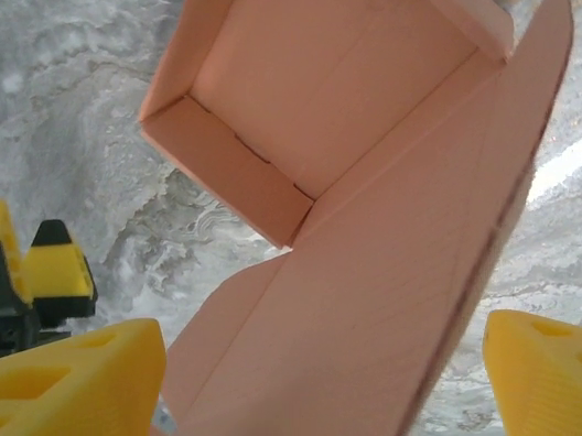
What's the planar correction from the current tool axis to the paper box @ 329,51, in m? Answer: 0.004 right / 0.037 up
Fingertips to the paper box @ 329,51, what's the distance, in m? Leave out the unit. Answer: 0.146
